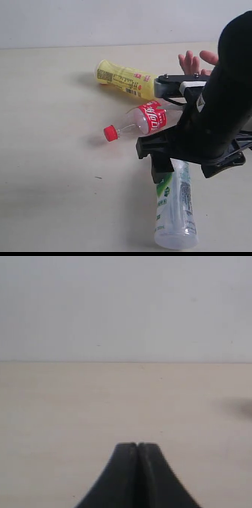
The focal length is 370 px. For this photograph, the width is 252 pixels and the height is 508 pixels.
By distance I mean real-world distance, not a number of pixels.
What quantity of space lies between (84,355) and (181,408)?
0.794 feet

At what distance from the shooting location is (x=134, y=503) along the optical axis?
3.91 inches

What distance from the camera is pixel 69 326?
0.68m

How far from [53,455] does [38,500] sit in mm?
74

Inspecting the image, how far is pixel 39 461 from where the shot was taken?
1.493 ft

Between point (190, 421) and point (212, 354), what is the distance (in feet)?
0.76

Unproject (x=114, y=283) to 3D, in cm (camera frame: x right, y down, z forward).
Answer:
(-2.1, -17.2, 64.1)

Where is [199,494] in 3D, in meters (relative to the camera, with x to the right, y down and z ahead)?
(0.081, 0.122, 0.403)

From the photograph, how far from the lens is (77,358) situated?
0.72 m

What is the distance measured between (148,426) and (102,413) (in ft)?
0.25

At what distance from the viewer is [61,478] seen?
42.8cm

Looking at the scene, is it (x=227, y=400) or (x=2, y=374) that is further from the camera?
(x=2, y=374)

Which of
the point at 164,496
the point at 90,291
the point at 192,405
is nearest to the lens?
the point at 164,496

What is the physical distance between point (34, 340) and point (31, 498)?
365mm

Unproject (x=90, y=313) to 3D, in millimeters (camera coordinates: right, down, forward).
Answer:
(-64, -125, 669)

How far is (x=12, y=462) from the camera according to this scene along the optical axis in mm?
454

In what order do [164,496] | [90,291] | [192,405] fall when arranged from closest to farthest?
1. [164,496]
2. [192,405]
3. [90,291]

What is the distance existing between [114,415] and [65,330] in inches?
8.70

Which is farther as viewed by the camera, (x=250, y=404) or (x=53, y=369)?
(x=53, y=369)

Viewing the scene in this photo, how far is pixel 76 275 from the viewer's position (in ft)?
2.08

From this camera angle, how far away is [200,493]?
40.4 cm

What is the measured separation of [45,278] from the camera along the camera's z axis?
0.64 m

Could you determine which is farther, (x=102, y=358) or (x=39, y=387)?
(x=102, y=358)
